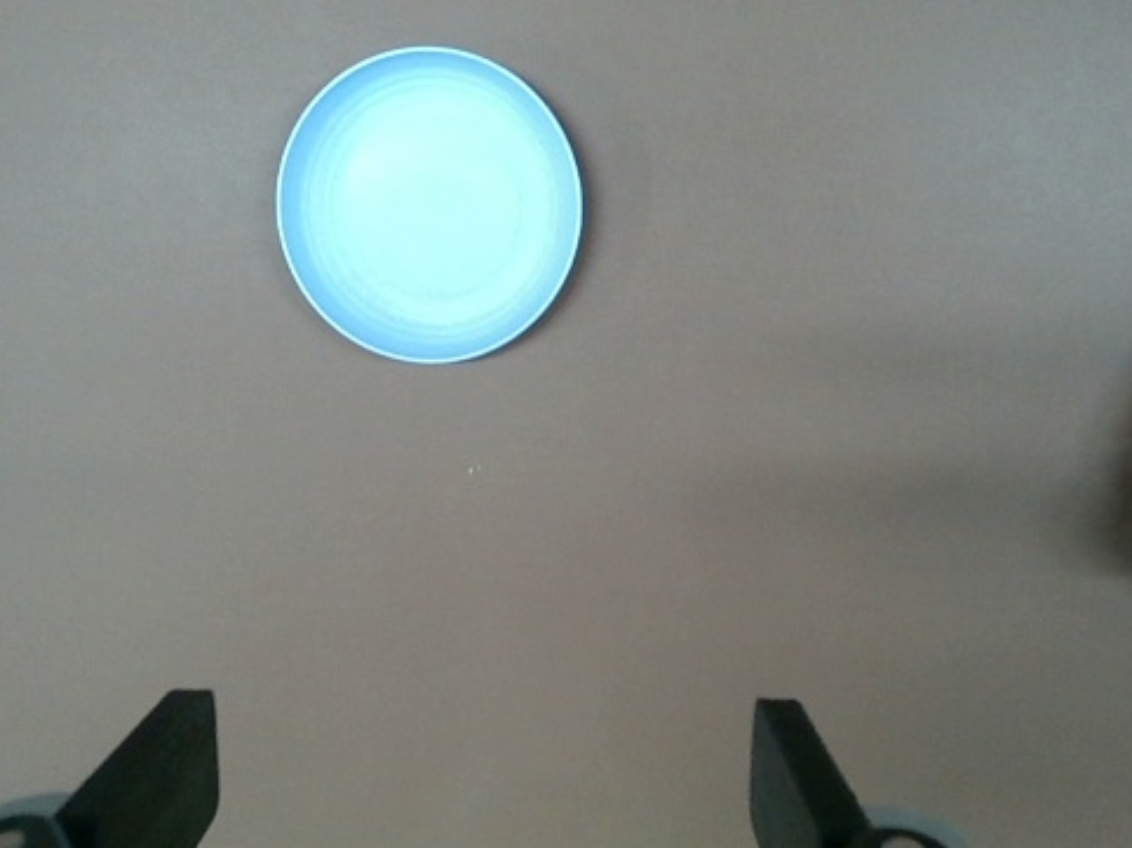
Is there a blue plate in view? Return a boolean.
true
